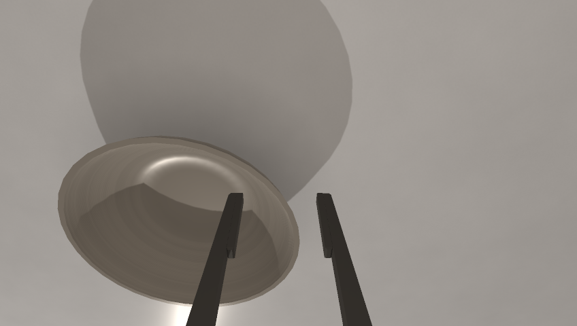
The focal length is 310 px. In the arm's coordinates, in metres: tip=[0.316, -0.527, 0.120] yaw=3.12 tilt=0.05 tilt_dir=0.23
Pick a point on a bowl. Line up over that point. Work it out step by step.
Bowl: at (175, 219)
Where the gripper would land: (286, 114)
Error right in the image ~ -0.074 m
Error up in the image ~ -0.077 m
Image right, in the arm's axes = (cos(yaw), sin(yaw)) = (cos(3.12), sin(3.12)) = (-1.000, 0.022)
Image up, in the arm's axes = (-sin(yaw), cos(yaw)) = (-0.022, -1.000)
Move = error right * image right + error up * image up = -0.074 * (-1.000, 0.022) + (-0.077) * (-0.022, -1.000) = (0.076, 0.075) m
Target = tip + move = (0.316, -0.527) + (0.076, 0.075) = (0.392, -0.452) m
Distance to move = sqrt(0.076**2 + 0.075**2) = 0.107 m
Lined up before the move (within 0.02 m)? 0.107 >= 0.02, so no
